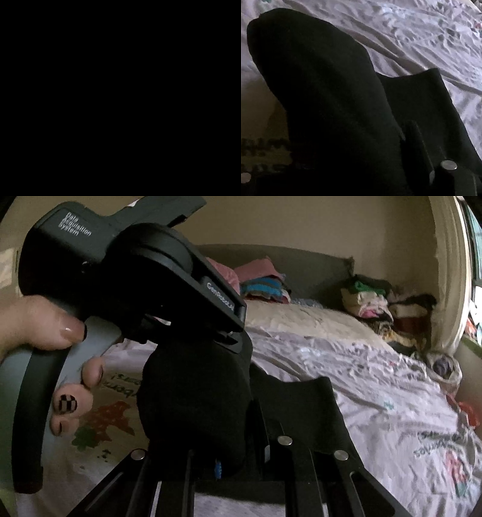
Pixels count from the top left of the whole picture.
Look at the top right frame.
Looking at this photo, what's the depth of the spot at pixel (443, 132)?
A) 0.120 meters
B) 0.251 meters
B) 0.251 meters
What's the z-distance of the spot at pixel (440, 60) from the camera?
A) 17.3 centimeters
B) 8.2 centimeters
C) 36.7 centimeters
C) 36.7 centimeters
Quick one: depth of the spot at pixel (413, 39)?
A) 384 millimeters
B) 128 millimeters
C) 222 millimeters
A) 384 millimeters
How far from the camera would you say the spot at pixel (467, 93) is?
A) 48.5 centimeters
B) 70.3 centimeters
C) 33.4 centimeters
C) 33.4 centimeters
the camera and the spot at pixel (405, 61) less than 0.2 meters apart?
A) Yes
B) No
B) No
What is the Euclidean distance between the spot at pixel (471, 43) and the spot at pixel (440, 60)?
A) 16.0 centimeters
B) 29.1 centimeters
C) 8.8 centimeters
A) 16.0 centimeters
